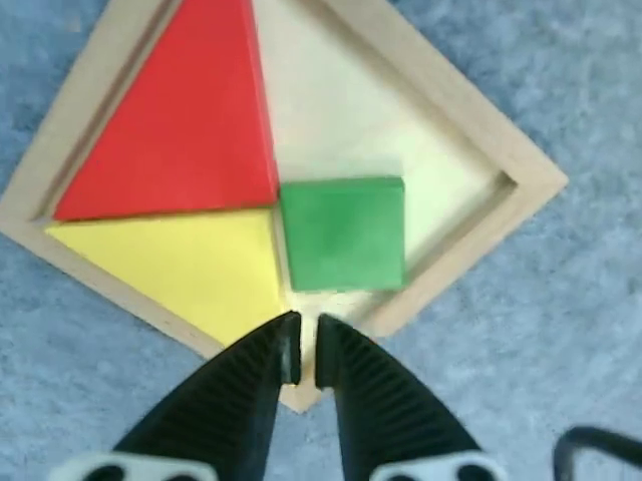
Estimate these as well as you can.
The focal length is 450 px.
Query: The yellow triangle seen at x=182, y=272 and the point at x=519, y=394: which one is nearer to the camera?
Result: The yellow triangle seen at x=182, y=272
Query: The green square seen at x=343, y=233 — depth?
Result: About 0.132 m
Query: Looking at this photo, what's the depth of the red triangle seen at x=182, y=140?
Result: About 0.122 m
